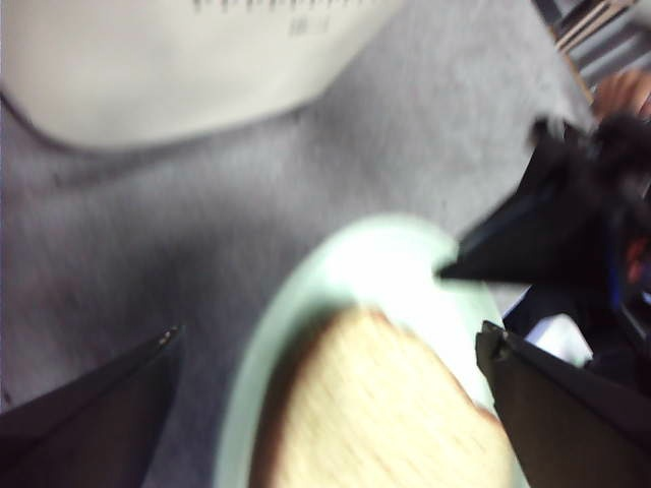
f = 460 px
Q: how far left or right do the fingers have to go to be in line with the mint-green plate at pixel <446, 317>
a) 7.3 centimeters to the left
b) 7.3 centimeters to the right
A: b
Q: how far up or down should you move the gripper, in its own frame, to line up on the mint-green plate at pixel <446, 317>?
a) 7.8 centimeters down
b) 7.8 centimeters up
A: a
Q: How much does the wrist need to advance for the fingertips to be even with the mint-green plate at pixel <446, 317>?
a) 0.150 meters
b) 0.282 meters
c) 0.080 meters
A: a
